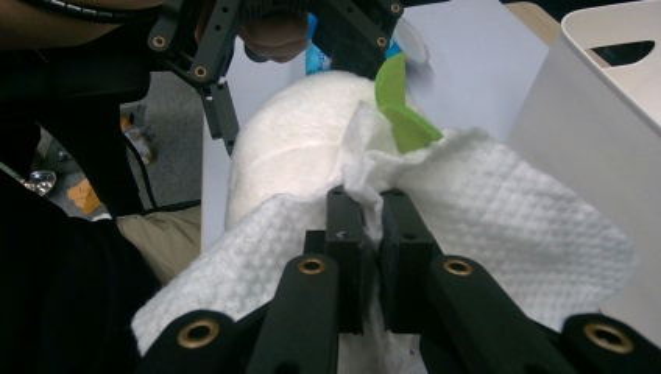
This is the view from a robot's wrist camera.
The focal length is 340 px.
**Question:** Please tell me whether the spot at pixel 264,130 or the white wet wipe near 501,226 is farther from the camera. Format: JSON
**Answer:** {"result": "spot at pixel 264,130"}

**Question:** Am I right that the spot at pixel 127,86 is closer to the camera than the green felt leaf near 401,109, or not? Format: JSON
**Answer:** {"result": false}

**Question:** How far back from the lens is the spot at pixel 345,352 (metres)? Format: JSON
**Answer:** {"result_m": 0.085}

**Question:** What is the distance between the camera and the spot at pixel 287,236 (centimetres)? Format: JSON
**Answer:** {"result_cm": 9.8}

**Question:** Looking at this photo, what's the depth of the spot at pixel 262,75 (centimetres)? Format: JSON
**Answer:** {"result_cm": 48.1}

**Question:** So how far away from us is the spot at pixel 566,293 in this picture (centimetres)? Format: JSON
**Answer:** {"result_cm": 12.0}

